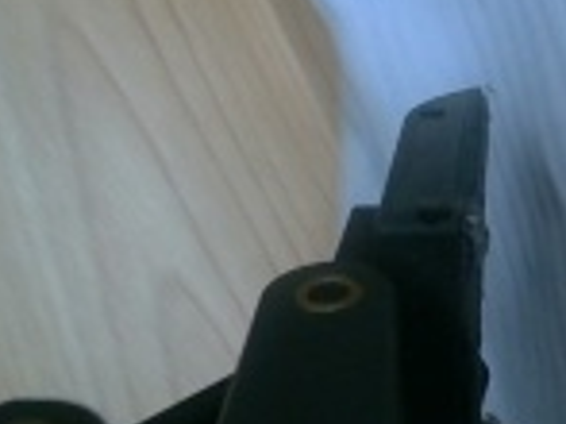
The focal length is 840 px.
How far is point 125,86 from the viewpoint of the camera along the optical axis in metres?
0.149

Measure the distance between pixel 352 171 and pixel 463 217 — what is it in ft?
0.195

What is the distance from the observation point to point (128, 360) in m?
0.141

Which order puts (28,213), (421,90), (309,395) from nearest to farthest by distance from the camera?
(309,395) → (421,90) → (28,213)

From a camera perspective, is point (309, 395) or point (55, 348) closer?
point (309, 395)

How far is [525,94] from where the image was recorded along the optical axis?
0.398 ft

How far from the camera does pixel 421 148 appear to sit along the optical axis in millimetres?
89

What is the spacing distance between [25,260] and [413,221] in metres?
0.088

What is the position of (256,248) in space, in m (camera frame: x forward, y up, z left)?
(0.140, -0.006, 0.004)

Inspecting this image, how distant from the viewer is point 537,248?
118mm

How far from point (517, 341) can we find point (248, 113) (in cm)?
5.9

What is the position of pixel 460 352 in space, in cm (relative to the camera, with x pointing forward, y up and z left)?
(7.5, -1.3, -1.6)

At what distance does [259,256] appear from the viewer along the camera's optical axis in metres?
0.140

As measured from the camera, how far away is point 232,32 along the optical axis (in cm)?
14.7

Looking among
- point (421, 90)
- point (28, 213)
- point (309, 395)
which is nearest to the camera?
point (309, 395)

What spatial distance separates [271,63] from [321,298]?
0.254 feet

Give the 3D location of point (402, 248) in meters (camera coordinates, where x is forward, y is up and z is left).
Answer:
(0.075, -0.003, -0.011)

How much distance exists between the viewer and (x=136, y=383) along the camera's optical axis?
0.460ft

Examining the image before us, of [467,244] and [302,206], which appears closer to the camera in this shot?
[467,244]

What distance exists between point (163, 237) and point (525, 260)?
5.9 cm

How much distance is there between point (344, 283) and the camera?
0.074 m

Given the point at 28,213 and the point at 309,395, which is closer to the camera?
the point at 309,395

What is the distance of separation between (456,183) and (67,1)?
9.6cm
